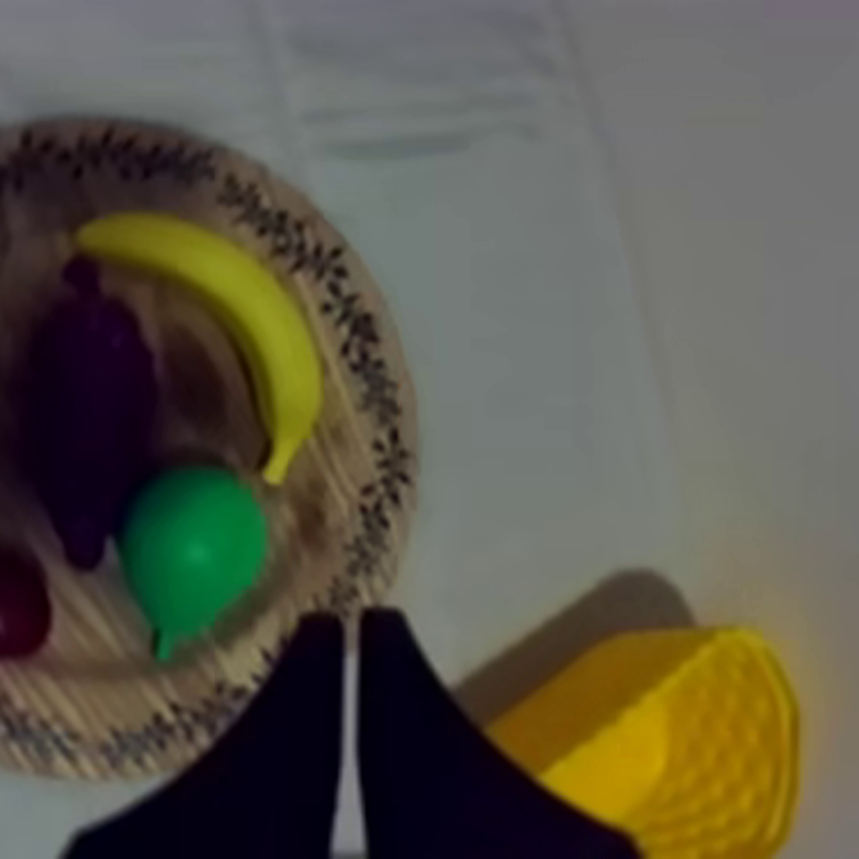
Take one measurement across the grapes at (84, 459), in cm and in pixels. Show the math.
Actual size: about 11.1 cm
Opposite edges: (76, 565), (99, 289)
Apparent size = sqrt((99 - 76)^2 + (565 - 289)^2) = 277 px
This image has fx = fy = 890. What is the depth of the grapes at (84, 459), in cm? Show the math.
Depth = focal length * actual size / apparent size = 890 * 11.1 / 277 = 35.7 cm
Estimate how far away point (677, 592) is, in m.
0.547
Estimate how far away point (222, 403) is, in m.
0.409
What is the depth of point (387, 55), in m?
0.458
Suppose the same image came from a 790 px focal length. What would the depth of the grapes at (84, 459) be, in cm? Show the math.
Depth = focal length * actual size / apparent size = 790 * 11.1 / 277 = 31.7 cm
